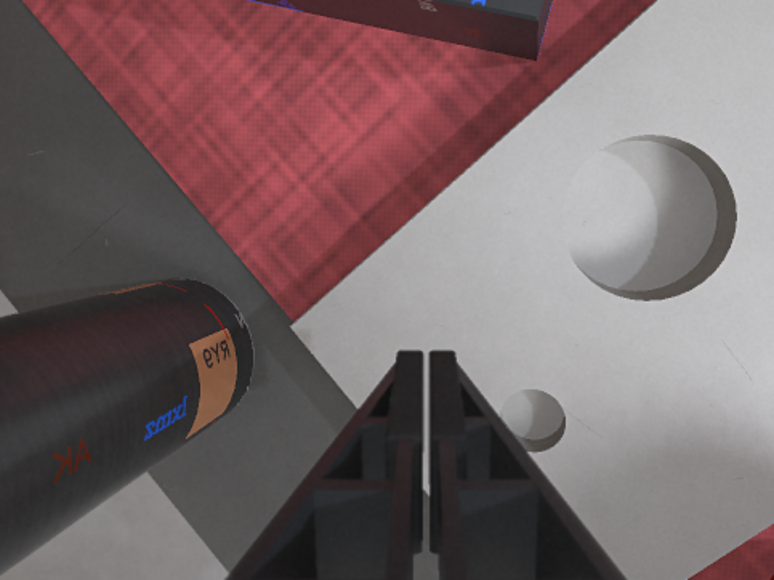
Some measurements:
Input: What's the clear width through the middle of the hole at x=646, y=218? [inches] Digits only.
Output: 1.7
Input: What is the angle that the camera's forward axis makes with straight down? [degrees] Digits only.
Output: 17
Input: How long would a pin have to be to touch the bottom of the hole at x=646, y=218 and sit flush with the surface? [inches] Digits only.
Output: 0.6
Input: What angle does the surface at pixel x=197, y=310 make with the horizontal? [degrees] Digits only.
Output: 90
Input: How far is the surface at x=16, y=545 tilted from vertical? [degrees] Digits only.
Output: 1
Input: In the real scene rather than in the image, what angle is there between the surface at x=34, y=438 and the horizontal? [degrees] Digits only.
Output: 90
